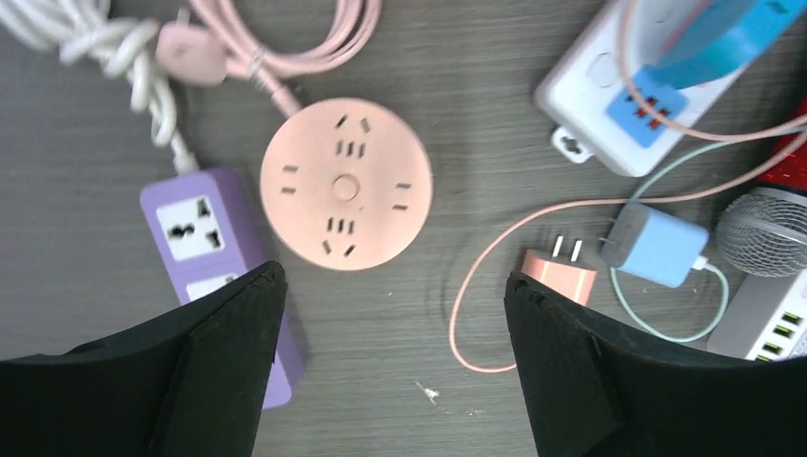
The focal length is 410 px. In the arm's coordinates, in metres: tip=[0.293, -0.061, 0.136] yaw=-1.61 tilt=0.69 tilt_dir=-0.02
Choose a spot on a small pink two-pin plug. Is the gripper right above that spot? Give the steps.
Small pink two-pin plug: at (560, 272)
Where the gripper would land: (399, 231)
Offset right in the image ≈ 0.098 m
Offset up in the image ≈ -0.026 m
Image right, in the arm's axes = (cos(yaw), sin(yaw)) = (cos(-1.61), sin(-1.61)) = (-0.039, -0.999)
Image up, in the arm's axes = (-sin(yaw), cos(yaw)) = (0.999, -0.039)
Move = offset right * image right + offset up * image up = 0.098 * (-0.039, -0.999) + (-0.026) * (0.999, -0.039) = (-0.030, -0.097) m
Target = tip + move = (0.293, -0.061) + (-0.030, -0.097) = (0.263, -0.158) m
Length of the move = sqrt((-0.030)^2 + (-0.097)^2) = 0.102 m
Lined up (within 0.02 m)? 0.102 >= 0.02, so no
